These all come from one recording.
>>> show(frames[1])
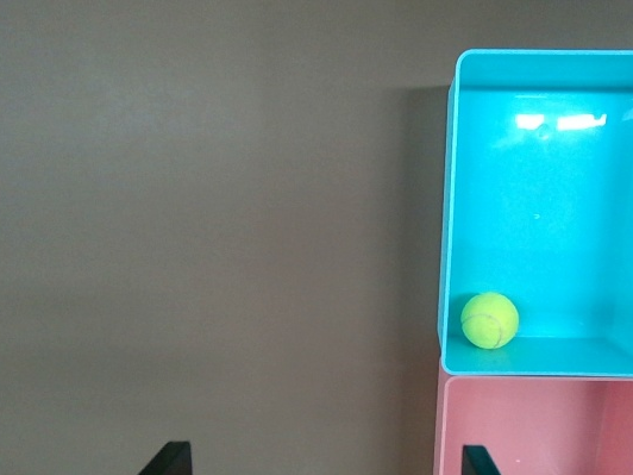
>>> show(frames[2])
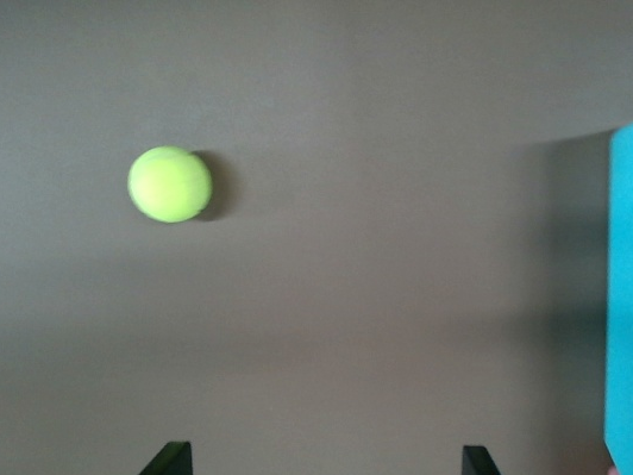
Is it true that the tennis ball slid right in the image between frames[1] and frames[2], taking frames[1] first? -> no
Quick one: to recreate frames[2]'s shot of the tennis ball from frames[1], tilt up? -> no
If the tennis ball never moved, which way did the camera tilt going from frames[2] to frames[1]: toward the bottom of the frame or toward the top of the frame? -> toward the top of the frame
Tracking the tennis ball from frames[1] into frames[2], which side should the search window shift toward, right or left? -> left
